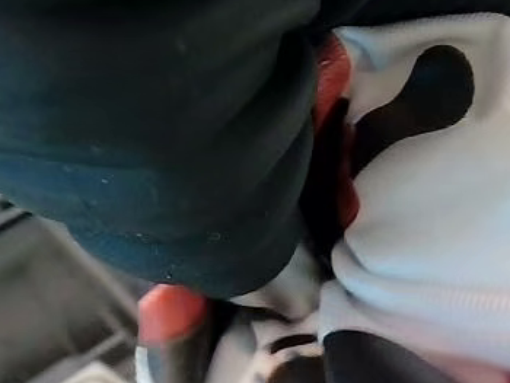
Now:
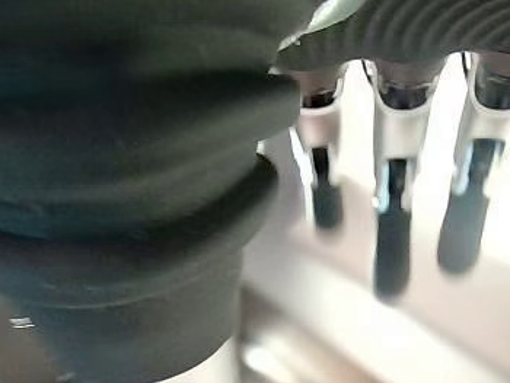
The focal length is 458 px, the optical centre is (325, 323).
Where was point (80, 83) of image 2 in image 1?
on the gripper
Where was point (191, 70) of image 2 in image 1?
on the gripper
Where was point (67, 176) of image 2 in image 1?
on the gripper
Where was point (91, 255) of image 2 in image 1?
on the gripper
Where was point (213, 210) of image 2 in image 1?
on the gripper
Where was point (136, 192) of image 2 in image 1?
on the gripper
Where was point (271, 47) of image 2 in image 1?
on the gripper
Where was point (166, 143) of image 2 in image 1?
on the gripper
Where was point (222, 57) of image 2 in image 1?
on the gripper
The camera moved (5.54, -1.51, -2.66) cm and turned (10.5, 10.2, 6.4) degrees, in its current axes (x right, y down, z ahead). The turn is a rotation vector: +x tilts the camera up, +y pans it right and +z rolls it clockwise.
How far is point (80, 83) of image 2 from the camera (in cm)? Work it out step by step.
Same point in image 1: it moves with the camera, so can't triangulate
Depth ≈ 4.9 cm
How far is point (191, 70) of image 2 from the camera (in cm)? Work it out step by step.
Same point in image 1: it moves with the camera, so can't triangulate
Depth ≈ 5.4 cm
